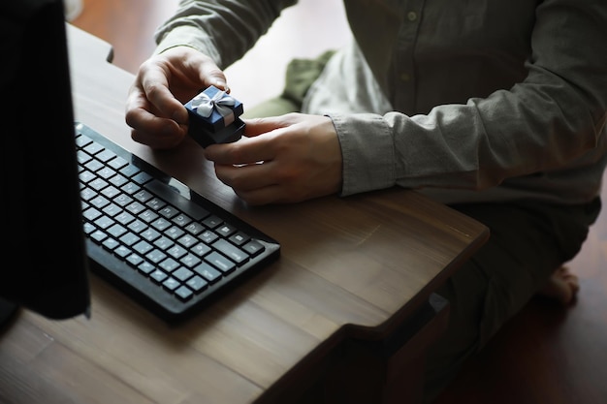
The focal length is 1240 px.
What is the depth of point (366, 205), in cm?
135.8
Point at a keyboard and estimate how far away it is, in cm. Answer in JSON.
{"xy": [160, 233], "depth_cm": 127.1}
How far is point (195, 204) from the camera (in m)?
1.319
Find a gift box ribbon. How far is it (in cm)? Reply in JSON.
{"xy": [215, 105], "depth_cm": 134.8}
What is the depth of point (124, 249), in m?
1.254
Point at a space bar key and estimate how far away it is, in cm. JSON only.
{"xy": [176, 200], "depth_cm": 132.4}
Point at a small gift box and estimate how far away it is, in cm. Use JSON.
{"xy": [214, 117], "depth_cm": 134.4}
